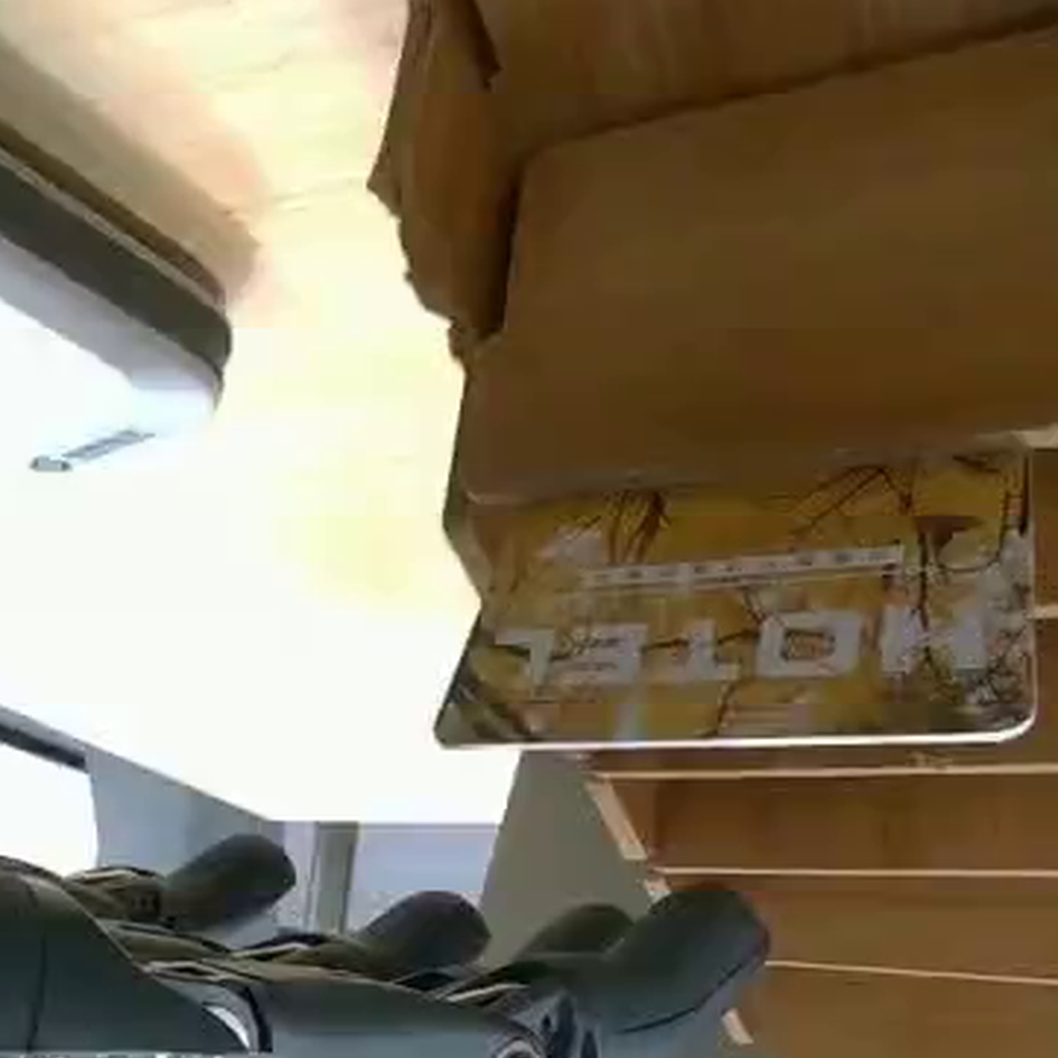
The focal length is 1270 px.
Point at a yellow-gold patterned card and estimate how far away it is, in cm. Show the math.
Pixel: (707, 616)
Edge pixels: (485, 606), (1030, 594)
Apparent size = √((1030 − 485)² + (606 − 594)²) = 545 px
Actual size ≈ 5.3 cm
Depth = focal length × actual size ÷ apparent size = 1270 × 5.3 ÷ 545 = 12.4 cm
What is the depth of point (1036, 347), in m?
0.124
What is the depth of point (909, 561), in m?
0.118
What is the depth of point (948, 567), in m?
0.116
